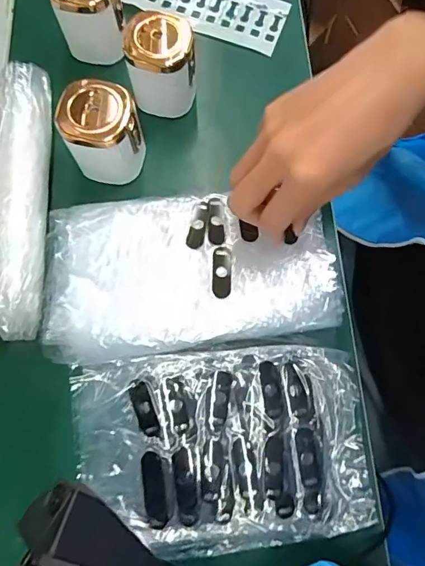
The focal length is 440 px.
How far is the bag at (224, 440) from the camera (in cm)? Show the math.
Edge pixels: (76, 452), (366, 452)
True size ≈ 20.9 cm
Apparent size = 366 - 76 = 290 px
Depth = focal length * true size / apparent size = 440 * 20.9 / 290 = 31.7 cm
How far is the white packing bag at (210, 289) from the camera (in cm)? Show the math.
Edge pixels: (44, 287), (336, 260)
True size ≈ 23.1 cm
Apparent size = sqrt((336 - 44)^2 + (287 - 260)^2) = 293 px
Depth = focal length * true size / apparent size = 440 * 23.1 / 293 = 34.7 cm
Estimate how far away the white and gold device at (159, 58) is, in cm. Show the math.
Edge pixels: (157, 11), (163, 118)
True size ≈ 9.3 cm
Apparent size = sqrt((163 - 157)^2 + (118 - 11)^2) = 107 px
Depth = focal length * true size / apparent size = 440 * 9.3 / 107 = 38.2 cm
